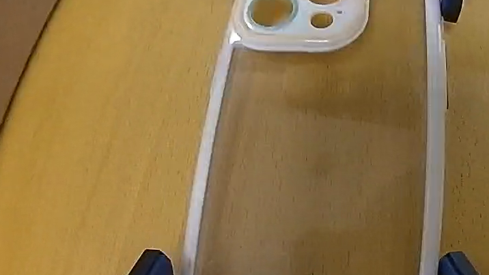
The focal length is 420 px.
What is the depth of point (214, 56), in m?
0.17
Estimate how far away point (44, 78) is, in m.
0.19
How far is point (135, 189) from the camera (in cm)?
15.5
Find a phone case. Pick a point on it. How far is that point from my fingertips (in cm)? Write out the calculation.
Where the fingertips would meet: pixel (301, 252), depth ≈ 13.1 cm
Phone case: pixel (313, 219), depth ≈ 14.2 cm
Forward = object depth - fingertip depth = 14.2 - 13.1 = 1.1 cm
Right of the fingertips ≈ 0.4 cm
Down from the fingertips ≈ -0.9 cm
Total distance = √(forward² + right² + down²) = √(1.1² + 0.4² + (-0.9)²) = 1.5 cm
